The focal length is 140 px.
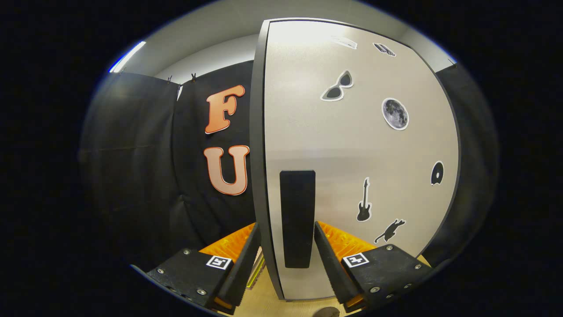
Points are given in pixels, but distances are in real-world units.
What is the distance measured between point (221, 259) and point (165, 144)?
1.116 meters

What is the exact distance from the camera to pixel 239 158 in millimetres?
740

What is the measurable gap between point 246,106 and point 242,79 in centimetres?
23.6

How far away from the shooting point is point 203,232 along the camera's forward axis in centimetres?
83.4

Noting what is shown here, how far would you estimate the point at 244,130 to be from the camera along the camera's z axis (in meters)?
0.724

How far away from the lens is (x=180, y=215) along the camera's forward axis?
2.552ft

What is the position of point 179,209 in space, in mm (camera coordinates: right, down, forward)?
(-763, 377, 787)

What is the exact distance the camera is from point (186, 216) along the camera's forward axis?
2.646ft

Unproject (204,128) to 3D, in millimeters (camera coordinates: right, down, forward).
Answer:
(-503, -257, 772)

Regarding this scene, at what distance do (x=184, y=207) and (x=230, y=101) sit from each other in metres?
0.878

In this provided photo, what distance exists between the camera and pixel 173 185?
0.789m

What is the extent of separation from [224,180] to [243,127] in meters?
0.362

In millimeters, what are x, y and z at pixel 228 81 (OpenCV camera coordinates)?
(-369, -614, 730)

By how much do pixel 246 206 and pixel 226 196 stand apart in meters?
0.137

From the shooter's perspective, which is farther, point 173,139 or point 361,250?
point 173,139

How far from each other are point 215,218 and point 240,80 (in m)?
1.031

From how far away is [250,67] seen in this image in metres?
0.703

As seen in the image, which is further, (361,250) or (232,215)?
(232,215)

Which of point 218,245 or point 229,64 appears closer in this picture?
point 218,245

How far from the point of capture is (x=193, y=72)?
82.7cm

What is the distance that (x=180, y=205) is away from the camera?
79.8cm
